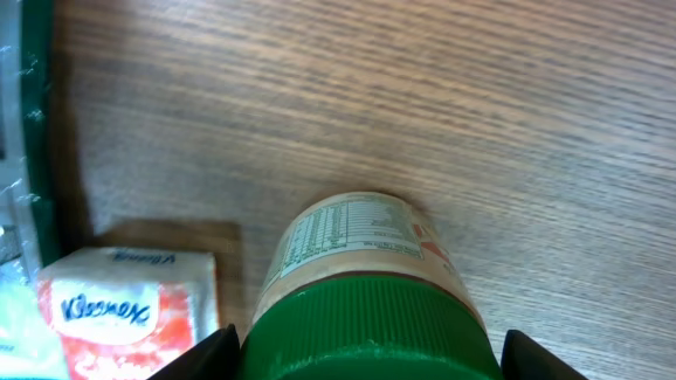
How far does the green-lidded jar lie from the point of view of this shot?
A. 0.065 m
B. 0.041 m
A
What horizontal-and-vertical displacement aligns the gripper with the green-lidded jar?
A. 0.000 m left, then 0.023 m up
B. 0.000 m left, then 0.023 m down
A
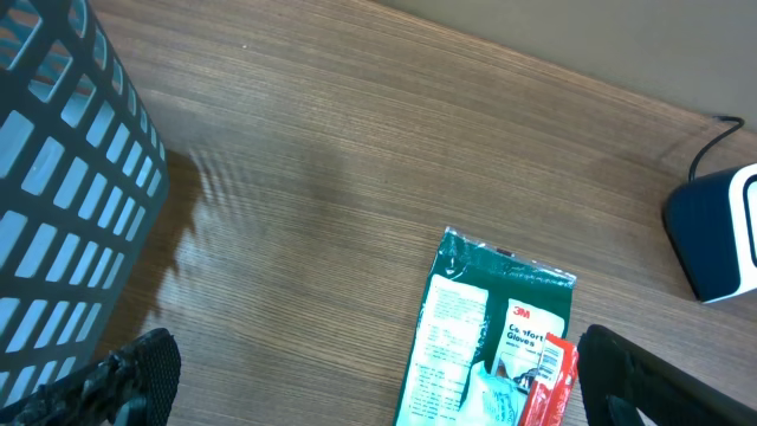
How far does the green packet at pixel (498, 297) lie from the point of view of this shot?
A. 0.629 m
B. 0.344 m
B
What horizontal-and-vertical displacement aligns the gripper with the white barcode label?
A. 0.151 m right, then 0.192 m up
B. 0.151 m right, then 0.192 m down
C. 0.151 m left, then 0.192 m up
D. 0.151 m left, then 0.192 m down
B
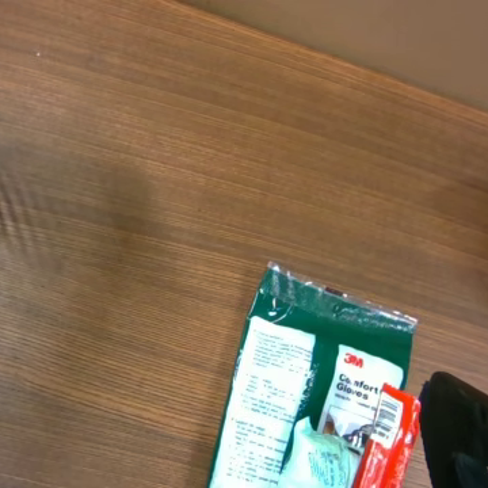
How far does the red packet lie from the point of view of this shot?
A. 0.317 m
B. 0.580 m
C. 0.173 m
A
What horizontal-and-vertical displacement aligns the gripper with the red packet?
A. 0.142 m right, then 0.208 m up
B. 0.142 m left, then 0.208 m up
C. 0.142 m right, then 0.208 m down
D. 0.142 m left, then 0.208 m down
C
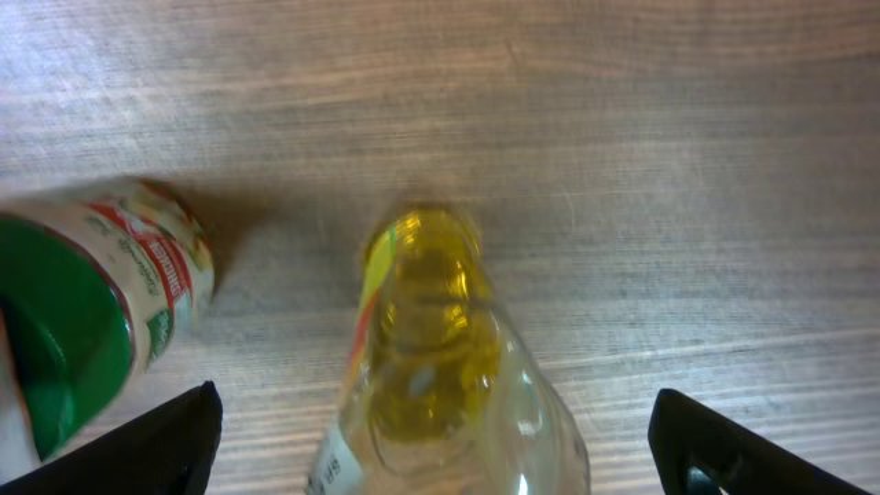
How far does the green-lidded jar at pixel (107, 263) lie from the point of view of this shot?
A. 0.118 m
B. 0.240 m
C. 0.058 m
A
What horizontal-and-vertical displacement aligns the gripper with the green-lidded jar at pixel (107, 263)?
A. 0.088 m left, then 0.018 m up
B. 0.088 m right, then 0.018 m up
A
